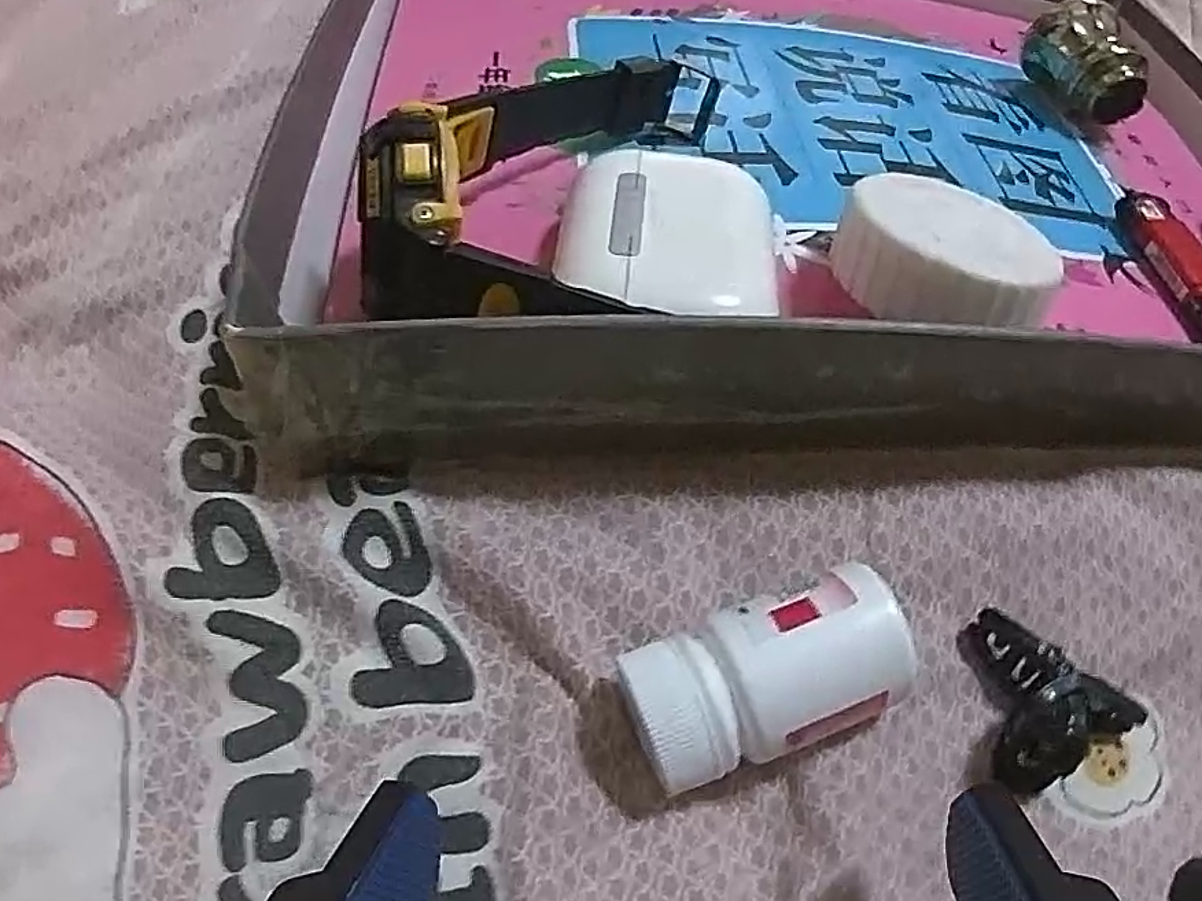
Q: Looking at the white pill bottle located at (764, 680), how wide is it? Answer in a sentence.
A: My estimate is 2.5 centimeters.
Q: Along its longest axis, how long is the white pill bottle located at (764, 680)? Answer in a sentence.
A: That's around 4.7 centimeters.
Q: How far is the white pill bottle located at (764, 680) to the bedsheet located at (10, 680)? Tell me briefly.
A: Close to 13.6 centimeters.
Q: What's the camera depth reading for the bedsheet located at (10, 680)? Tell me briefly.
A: Somewhere near 11.5 centimeters.
